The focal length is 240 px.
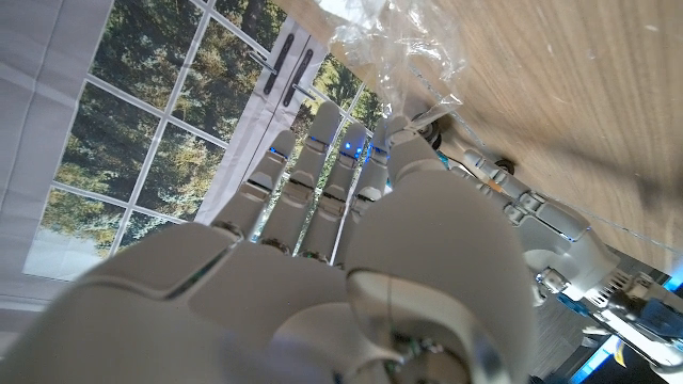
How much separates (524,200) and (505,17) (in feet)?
0.726

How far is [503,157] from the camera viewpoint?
1.485ft

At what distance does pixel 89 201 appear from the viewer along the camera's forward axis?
0.471m

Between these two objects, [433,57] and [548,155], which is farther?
[548,155]

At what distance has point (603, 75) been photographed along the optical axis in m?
0.165

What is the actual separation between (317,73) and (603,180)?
51.7cm

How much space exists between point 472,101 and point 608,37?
188 millimetres

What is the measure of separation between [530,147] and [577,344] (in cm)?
172.4

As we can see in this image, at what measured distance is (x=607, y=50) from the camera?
0.148m

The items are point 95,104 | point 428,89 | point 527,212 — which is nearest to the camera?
point 527,212

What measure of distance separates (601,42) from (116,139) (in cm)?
66.2

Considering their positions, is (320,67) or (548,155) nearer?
(548,155)

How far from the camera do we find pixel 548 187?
0.450 metres

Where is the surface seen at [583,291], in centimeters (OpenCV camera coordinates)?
(27.7, 9.9, 27.7)

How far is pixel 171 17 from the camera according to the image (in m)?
0.414

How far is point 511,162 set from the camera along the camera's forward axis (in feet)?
1.473

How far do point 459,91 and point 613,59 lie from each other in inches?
6.97

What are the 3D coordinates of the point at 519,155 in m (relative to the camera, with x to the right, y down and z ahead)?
(0.287, -0.069, 0.393)

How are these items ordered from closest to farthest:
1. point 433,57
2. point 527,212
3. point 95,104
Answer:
point 433,57
point 527,212
point 95,104

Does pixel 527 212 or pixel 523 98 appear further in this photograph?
pixel 527 212

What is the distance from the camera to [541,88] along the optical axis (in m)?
0.215

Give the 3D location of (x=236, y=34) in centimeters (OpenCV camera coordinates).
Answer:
(-21.0, -29.4, 45.6)

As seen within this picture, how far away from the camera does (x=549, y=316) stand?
1.506m
